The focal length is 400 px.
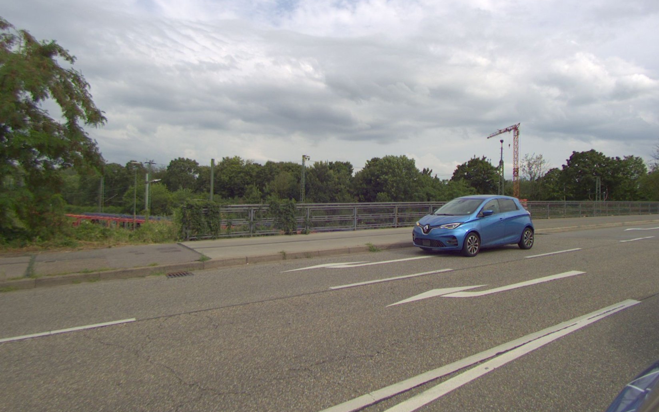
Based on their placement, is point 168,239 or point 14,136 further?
point 168,239

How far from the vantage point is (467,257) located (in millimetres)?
9810

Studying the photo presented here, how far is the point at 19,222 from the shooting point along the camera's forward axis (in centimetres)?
1201

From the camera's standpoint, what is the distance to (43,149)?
9.94 meters

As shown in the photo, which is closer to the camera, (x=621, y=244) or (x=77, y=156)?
(x=77, y=156)

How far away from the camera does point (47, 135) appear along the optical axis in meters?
9.97

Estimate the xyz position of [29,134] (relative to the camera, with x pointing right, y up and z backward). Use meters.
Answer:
(-7.48, 1.71, -9.66)

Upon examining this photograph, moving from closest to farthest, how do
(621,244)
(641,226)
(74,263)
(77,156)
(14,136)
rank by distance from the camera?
(74,263)
(14,136)
(77,156)
(621,244)
(641,226)

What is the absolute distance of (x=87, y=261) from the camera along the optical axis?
8.45 metres

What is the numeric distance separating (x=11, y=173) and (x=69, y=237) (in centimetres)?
248

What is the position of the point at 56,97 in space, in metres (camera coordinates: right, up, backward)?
(-6.77, 2.58, -9.61)

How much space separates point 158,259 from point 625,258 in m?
10.7

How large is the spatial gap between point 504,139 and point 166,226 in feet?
114

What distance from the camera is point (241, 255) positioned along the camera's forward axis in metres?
9.24

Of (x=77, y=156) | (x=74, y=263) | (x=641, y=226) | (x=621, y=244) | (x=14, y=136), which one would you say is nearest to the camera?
(x=74, y=263)

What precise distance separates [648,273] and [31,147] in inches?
549

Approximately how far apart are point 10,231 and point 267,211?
23.9 ft

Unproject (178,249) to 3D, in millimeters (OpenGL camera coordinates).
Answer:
(-3906, -1069, -10259)

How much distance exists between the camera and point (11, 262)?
326 inches

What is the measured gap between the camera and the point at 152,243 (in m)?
11.1

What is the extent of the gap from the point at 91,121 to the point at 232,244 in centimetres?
470

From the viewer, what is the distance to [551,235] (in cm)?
1480

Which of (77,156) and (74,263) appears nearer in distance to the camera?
(74,263)
